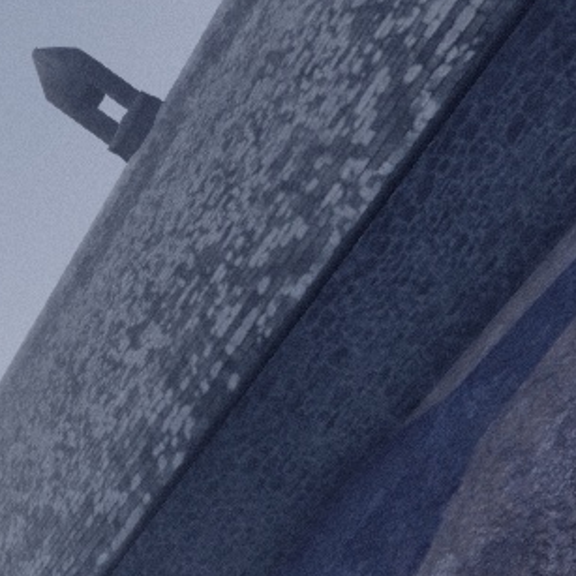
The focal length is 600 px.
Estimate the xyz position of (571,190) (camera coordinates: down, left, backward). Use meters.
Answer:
(-1.51, -4.58, -10.34)

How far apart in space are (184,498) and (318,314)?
4673mm

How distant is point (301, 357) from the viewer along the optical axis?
11128mm

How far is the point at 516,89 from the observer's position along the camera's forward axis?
33.7ft

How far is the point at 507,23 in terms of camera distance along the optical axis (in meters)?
10.00

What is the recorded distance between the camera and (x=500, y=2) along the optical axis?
10.2 meters

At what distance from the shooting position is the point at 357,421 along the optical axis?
11.2 meters

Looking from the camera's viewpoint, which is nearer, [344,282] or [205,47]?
[344,282]

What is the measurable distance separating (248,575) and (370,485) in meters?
3.69

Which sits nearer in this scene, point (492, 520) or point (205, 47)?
point (492, 520)

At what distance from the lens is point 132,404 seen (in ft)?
43.6

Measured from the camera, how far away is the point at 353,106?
1180cm

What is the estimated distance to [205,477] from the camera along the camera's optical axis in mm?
11618

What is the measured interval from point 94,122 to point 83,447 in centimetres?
927

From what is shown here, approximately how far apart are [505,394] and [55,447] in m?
11.7

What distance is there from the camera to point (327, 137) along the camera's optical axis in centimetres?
1202

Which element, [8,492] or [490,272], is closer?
[490,272]

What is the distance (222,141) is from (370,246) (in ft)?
19.0

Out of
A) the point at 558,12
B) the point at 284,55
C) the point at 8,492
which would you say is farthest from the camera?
the point at 8,492

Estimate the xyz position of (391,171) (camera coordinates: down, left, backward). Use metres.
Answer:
(-1.86, -1.69, -10.46)

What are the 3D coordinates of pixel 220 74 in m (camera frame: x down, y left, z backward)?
(-5.36, 1.79, -16.20)

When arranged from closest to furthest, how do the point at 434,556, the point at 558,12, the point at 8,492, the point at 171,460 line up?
the point at 434,556 < the point at 558,12 < the point at 171,460 < the point at 8,492

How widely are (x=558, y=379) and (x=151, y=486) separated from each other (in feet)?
27.0
